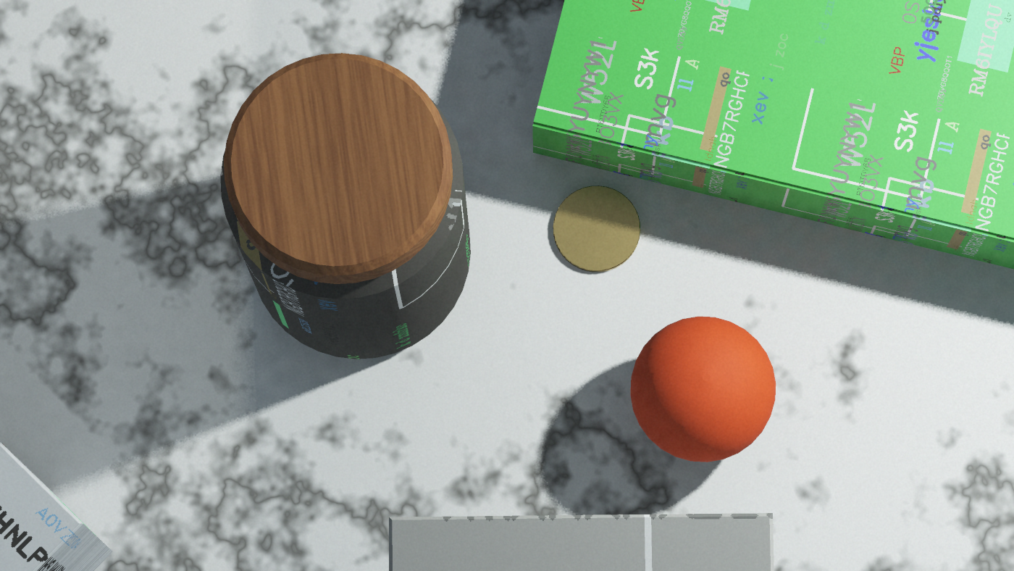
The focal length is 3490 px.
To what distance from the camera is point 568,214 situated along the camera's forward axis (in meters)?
0.982

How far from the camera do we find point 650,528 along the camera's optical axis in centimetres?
79.4

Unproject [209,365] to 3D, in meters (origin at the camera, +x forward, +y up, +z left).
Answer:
(0.977, -0.022, 0.083)

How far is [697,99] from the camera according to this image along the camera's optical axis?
3.136 ft

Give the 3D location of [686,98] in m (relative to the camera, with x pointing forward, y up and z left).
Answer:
(0.956, 0.051, -0.049)

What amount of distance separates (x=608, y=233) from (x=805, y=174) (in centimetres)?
6.2

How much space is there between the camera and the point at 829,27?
0.959 m

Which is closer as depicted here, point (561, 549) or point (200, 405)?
point (561, 549)

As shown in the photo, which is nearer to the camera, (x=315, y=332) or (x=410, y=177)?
(x=410, y=177)

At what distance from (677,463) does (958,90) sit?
129mm

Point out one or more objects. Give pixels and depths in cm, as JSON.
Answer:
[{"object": "jar", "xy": [348, 204], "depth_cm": 86.7}]

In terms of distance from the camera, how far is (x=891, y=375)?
975mm

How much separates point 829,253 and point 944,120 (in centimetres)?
5.4

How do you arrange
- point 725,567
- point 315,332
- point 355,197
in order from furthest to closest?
1. point 315,332
2. point 355,197
3. point 725,567

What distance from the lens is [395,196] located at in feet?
2.844

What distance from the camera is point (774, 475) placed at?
0.970 meters

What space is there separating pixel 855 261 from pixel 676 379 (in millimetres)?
76

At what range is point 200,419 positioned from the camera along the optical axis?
3.196 ft
